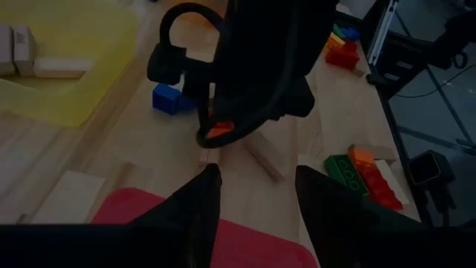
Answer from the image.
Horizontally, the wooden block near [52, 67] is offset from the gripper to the left.
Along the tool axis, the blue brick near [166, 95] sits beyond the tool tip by 21.7 cm.
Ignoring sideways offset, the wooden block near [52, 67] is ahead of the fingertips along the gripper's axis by 22.4 cm.
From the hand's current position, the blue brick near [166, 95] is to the left.
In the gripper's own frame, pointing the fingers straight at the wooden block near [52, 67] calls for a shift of 25.5 cm to the left and 3.3 cm up.
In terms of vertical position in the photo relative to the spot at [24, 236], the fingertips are further up.
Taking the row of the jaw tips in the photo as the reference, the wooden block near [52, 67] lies above it.
